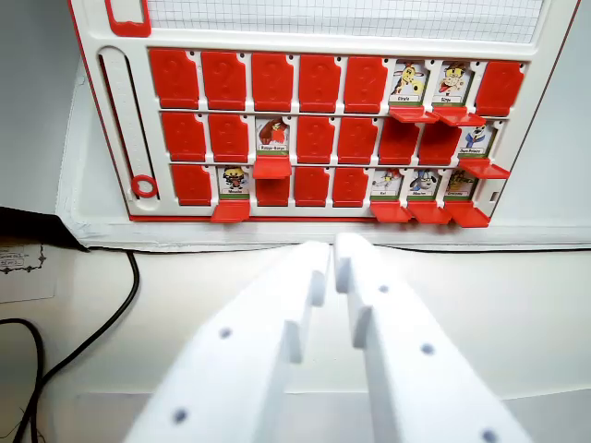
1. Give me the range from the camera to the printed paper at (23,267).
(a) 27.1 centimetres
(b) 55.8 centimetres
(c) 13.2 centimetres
a
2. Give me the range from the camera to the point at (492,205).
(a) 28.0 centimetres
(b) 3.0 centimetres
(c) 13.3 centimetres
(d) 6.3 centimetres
a
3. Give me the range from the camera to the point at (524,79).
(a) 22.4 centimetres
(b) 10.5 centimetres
a
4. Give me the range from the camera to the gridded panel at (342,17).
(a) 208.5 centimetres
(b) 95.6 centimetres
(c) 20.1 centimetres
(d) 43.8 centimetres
c
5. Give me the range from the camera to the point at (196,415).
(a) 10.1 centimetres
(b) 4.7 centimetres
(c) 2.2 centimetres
b
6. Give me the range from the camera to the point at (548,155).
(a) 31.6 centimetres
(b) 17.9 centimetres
a
